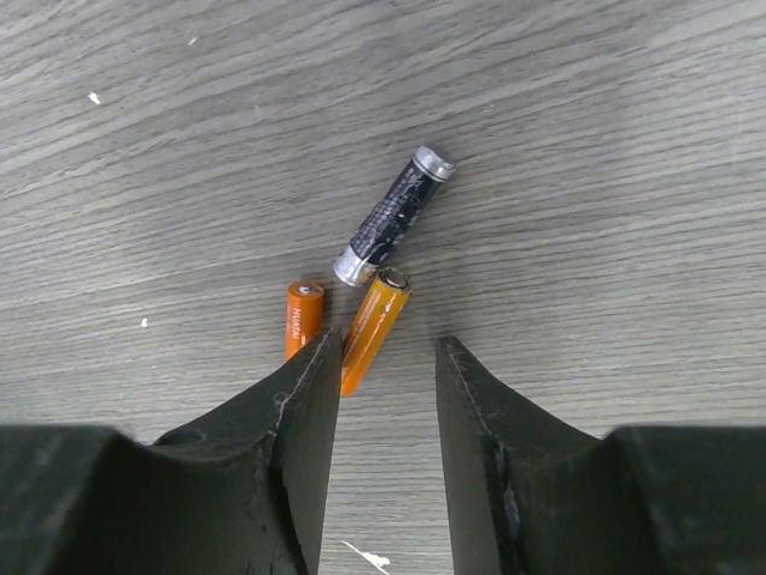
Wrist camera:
How far must I push the gripper forward so the fingertips line up with the orange battery @ 389,290?
Around 0.6 centimeters

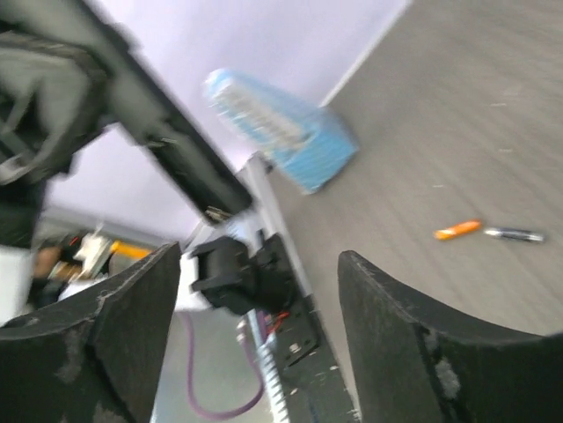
How far must I push the gripper forward so the fingertips line up with the orange battery?
Around 14.6 centimeters

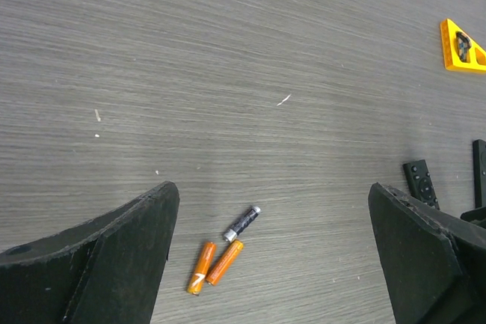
How far must I push the gripper forward so the fingertips line up with the black remote @ 416,168?
Around 17.6 centimeters

